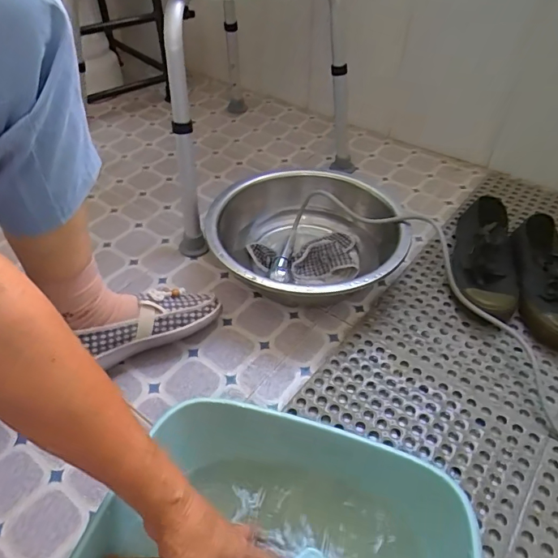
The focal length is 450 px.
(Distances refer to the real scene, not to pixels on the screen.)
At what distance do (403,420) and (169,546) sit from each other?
343mm

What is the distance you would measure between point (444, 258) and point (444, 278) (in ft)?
0.173

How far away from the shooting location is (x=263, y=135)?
120.0 cm

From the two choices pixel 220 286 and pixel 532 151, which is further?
pixel 532 151

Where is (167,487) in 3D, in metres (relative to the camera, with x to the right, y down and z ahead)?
(-0.088, 0.164, 0.358)

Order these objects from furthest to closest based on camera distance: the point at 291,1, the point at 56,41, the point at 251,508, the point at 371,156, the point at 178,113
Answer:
1. the point at 371,156
2. the point at 291,1
3. the point at 178,113
4. the point at 251,508
5. the point at 56,41

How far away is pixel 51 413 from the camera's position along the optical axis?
313mm

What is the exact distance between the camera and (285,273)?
72.7 cm

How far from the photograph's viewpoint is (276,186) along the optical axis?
88.6 centimetres

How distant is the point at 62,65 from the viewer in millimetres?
403

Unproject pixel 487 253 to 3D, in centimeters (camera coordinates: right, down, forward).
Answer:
(34.3, -4.2, 74.2)

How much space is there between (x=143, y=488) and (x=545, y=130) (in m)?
1.404

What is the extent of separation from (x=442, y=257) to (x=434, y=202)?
0.650 ft

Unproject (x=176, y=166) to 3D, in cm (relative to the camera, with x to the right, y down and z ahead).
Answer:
(-23.6, -25.9, 103.7)

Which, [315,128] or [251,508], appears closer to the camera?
[251,508]

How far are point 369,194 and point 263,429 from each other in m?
0.517

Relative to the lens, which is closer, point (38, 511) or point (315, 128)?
point (38, 511)

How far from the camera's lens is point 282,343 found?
68.6cm

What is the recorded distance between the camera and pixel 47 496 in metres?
0.523

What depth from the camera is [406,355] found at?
66.3 cm

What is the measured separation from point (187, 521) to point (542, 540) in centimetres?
39.1

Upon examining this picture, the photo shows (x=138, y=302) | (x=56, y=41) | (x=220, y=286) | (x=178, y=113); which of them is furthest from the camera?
(x=220, y=286)

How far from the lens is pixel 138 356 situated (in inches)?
25.98
